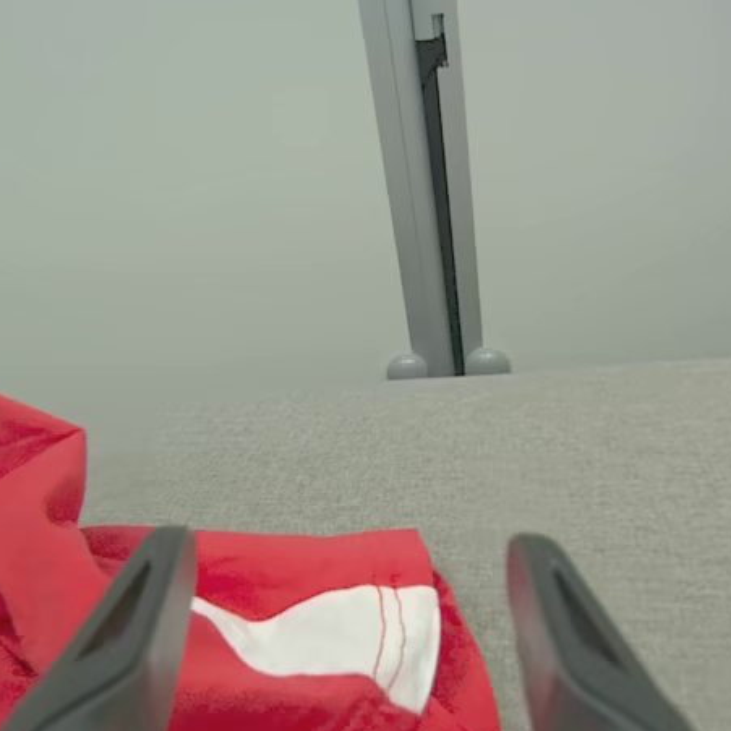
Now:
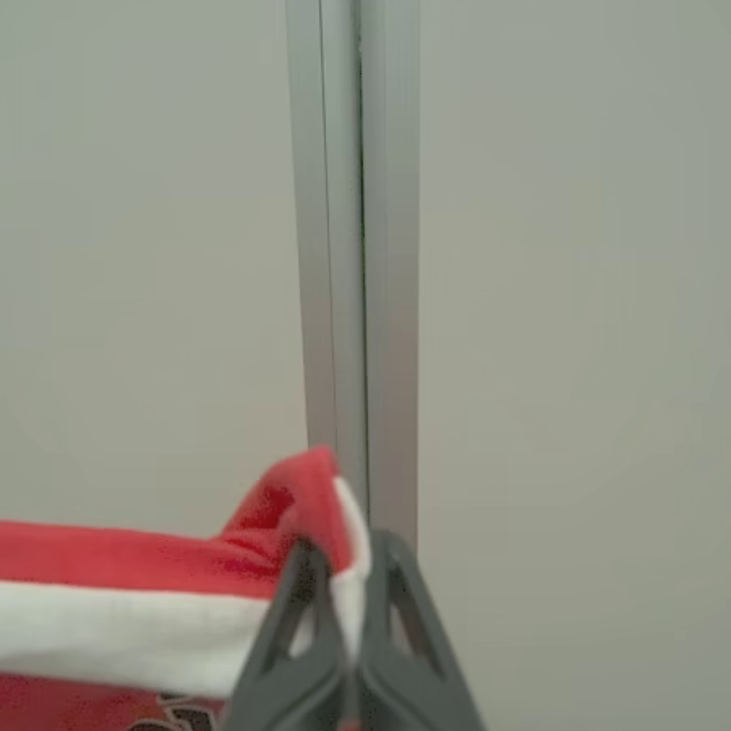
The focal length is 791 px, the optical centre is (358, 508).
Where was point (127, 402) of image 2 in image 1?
out of view
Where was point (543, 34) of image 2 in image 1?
out of view
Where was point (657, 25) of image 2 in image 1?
out of view
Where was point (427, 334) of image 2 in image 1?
out of view
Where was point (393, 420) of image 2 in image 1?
out of view
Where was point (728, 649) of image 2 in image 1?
out of view
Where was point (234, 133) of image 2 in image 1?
out of view
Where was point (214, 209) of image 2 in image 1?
out of view
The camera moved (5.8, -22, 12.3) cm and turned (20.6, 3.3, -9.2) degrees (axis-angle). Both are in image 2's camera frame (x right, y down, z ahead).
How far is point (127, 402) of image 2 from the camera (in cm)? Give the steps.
Same point in image 1: out of view, so can't triangulate
Depth ≈ 49.7 cm
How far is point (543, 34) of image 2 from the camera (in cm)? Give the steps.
Same point in image 1: out of view, so can't triangulate
Depth ≈ 39.7 cm
